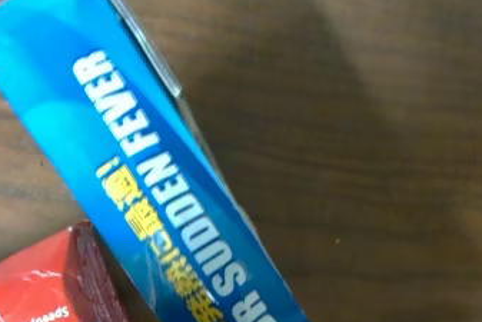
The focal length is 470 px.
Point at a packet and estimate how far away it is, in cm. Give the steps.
Position in the image: (65, 55)
Edges: (138, 289), (243, 214)
Span in the image = sqrt((243 - 138)^2 + (289 - 214)^2) = 129 px
True span: about 2.1 cm
Depth = focal length * true span / span in the image = 470 * 2.1 / 129 = 7.7 cm
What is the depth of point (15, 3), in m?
0.076
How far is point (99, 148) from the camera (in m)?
0.075
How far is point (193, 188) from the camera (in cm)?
7.7
